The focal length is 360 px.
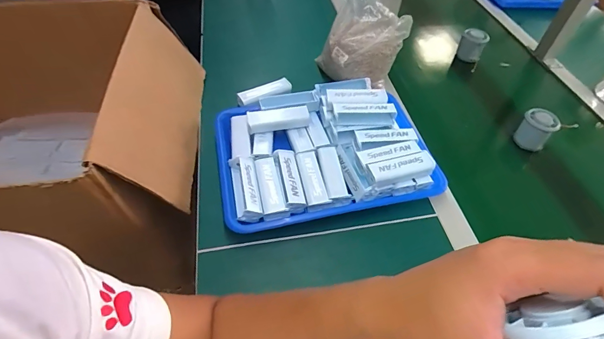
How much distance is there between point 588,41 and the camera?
3.837ft

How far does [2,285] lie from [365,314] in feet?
0.68

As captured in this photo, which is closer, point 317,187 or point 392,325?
point 392,325

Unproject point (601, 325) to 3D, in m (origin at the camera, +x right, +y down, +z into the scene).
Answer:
(0.119, 0.062, 0.139)

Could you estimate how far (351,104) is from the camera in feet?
1.90

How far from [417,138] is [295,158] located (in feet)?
0.65

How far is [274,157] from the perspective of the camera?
1.839 ft

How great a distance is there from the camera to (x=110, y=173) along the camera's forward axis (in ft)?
1.45

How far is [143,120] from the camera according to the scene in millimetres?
592

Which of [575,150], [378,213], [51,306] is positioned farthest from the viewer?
[575,150]

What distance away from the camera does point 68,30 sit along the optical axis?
67.8 centimetres

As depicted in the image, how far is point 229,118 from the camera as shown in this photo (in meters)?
0.63

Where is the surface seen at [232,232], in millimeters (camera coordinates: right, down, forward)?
(-93, 85, 494)

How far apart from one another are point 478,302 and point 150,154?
0.53 metres

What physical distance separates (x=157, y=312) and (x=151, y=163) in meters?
0.33

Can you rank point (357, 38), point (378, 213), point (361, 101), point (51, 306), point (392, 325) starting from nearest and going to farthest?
point (392, 325), point (51, 306), point (378, 213), point (361, 101), point (357, 38)

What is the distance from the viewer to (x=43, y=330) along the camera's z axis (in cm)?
22.1

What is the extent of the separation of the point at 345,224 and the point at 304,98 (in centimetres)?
23.2

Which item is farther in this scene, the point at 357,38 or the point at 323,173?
the point at 357,38

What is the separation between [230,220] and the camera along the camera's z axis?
502 mm

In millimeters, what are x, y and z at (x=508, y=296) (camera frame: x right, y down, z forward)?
(96, 58, 163)

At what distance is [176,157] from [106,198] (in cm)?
15.2

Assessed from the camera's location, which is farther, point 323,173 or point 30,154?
point 30,154
